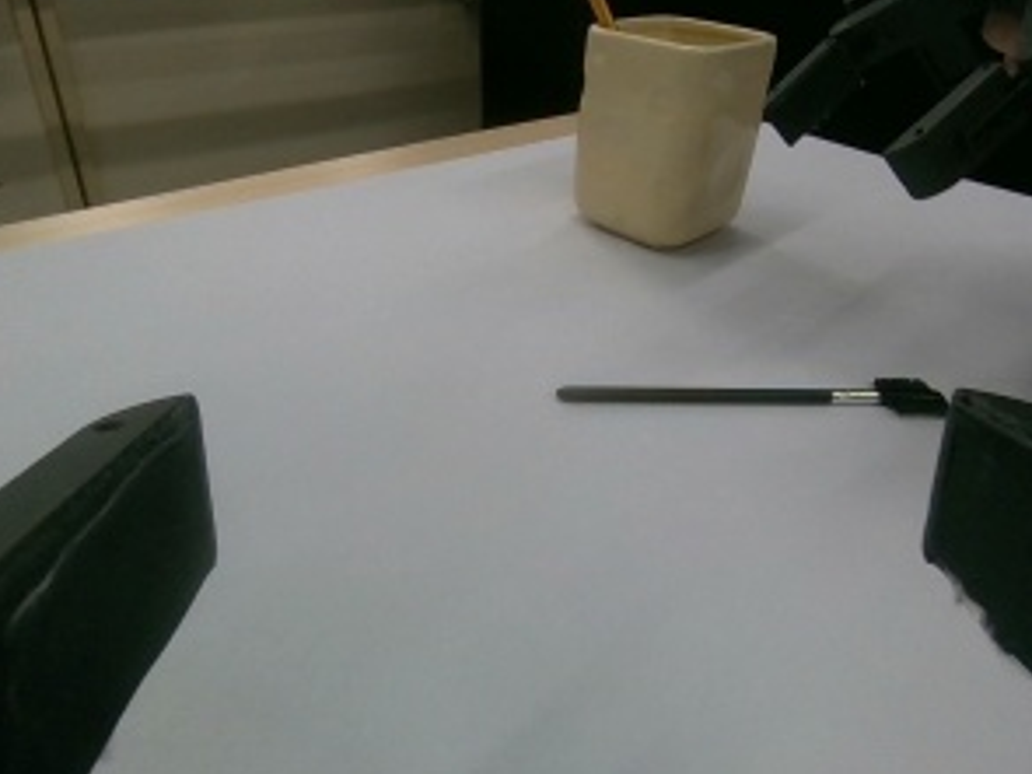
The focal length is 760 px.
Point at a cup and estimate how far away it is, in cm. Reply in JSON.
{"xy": [669, 124], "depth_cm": 38.9}
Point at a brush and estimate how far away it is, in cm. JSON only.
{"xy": [729, 394], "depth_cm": 30.9}
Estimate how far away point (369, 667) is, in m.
0.201
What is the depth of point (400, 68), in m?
1.690
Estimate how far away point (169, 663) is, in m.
0.199
